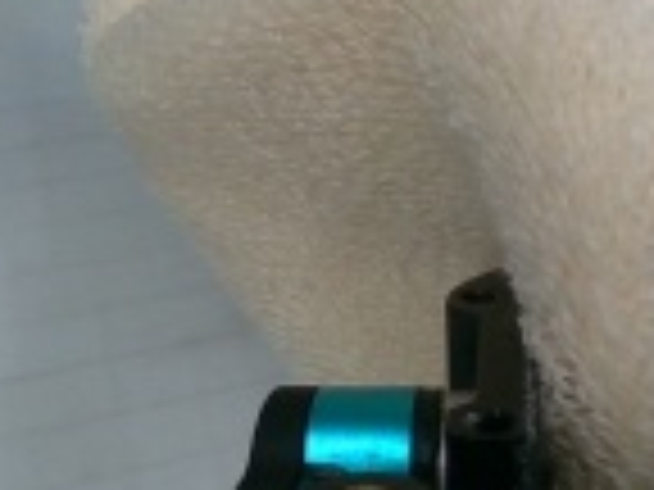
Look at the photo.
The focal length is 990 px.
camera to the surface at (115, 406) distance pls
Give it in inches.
12.1 in
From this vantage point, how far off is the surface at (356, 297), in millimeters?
154 mm
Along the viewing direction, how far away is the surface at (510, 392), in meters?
0.081 m
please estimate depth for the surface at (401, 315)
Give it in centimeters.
15.5 cm
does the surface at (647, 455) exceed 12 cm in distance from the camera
no
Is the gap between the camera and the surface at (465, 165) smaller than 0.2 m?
yes
